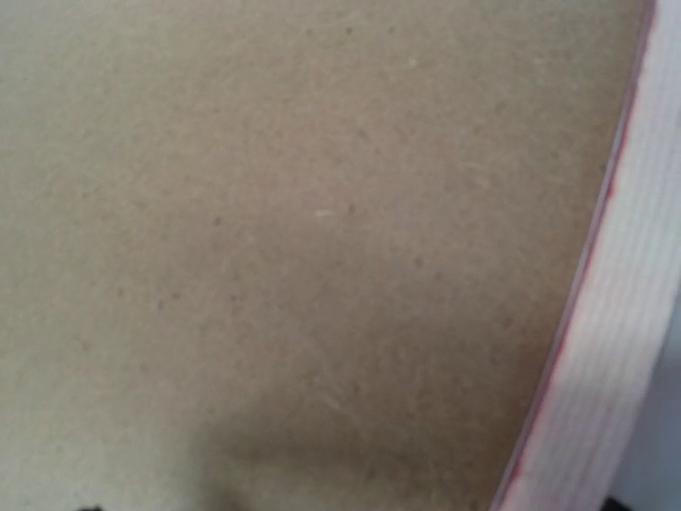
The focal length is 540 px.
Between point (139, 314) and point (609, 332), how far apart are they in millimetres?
102

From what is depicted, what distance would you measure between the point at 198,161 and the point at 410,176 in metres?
0.052

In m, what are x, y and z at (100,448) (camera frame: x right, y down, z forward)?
(-0.059, 0.048, 0.125)

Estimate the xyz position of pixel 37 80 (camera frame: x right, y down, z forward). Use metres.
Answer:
(-0.093, -0.055, 0.152)

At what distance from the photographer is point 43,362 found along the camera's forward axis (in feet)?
0.440

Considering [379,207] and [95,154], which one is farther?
[95,154]

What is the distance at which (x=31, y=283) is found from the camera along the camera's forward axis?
139 millimetres

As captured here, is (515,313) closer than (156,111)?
Yes

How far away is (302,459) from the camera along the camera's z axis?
0.356ft

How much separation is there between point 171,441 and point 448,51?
0.107m

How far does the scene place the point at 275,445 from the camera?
4.36 inches

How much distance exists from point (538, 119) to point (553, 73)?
11mm

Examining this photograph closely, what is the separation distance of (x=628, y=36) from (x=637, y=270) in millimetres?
50

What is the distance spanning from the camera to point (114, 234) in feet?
0.436

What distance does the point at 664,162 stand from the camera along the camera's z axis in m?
0.086

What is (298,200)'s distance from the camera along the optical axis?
11.8 centimetres

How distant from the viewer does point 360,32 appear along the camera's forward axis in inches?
4.72

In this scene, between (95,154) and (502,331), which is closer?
(502,331)

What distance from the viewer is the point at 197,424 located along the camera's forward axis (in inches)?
4.62

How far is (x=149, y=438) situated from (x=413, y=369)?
65mm

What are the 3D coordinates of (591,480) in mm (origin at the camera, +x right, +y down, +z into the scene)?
(43, 38, 83)
